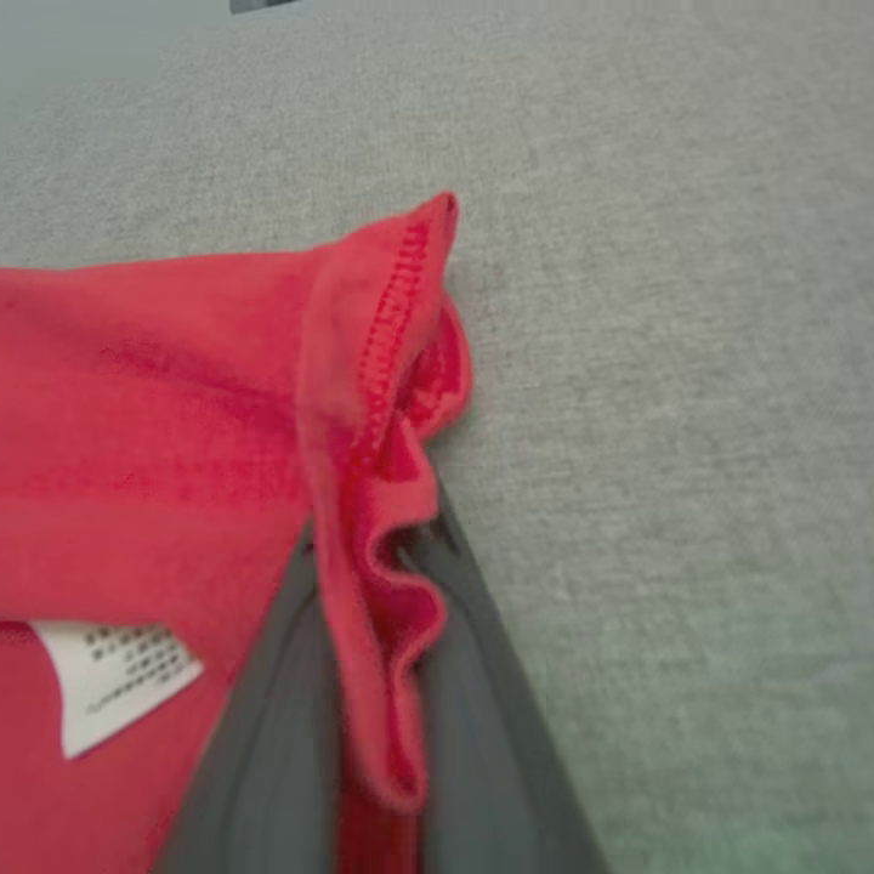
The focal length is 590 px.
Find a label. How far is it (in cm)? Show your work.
Pixel: (118, 681)
Edge pixels: (61, 688), (192, 655)
Size in pixels = √((192 − 61)² + (688 − 655)²) = 135 px
Physical size ≈ 2.2 cm
Depth = focal length × physical size / size in pixels = 590 × 2.2 / 135 = 9.6 cm
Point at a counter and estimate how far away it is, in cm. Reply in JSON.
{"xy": [829, 426], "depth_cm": 9.4}
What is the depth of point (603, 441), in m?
0.099
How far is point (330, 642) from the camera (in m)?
0.075
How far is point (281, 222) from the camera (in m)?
0.145
